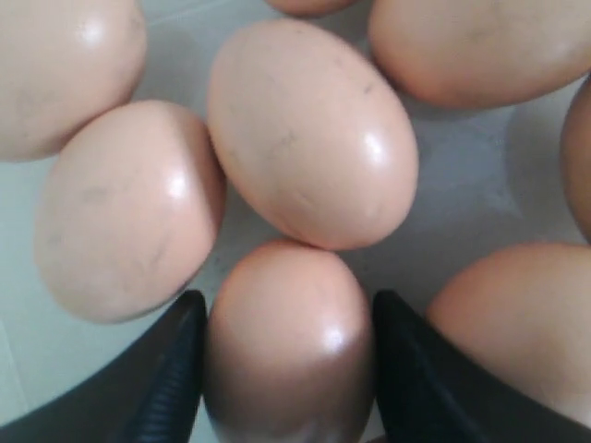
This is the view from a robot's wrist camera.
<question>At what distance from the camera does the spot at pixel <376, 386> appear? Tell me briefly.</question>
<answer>The depth of the spot at pixel <376, 386> is 103 millimeters.</answer>
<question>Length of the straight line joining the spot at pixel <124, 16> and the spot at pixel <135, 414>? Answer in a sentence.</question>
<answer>distance from the spot at pixel <124, 16> to the spot at pixel <135, 414> is roughly 85 millimeters</answer>
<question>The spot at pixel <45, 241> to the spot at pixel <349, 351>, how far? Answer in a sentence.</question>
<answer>Between the spot at pixel <45, 241> and the spot at pixel <349, 351>, the distance is 70 millimeters.</answer>
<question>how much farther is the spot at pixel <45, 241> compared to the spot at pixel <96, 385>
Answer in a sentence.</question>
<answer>The depth of the spot at pixel <45, 241> exceeds that of the spot at pixel <96, 385> by 27 millimeters.</answer>
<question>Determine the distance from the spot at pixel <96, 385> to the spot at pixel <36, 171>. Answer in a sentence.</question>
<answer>The spot at pixel <96, 385> and the spot at pixel <36, 171> sit about 115 millimeters from each other.</answer>
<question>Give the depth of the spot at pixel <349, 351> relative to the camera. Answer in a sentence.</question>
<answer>Relative to the camera, the spot at pixel <349, 351> sits at a depth of 94 millimeters.</answer>
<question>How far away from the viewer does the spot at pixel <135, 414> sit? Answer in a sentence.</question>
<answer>The distance between the lens and the spot at pixel <135, 414> is 67 millimeters.</answer>
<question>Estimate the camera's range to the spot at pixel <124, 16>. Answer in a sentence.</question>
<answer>The distance between the lens and the spot at pixel <124, 16> is 106 millimeters.</answer>
